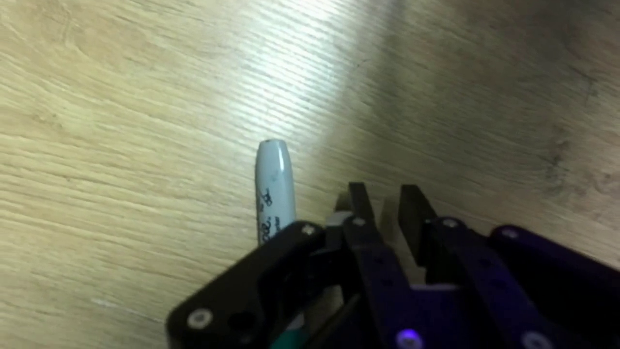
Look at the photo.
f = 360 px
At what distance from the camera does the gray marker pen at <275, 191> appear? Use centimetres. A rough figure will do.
Around 17 cm.
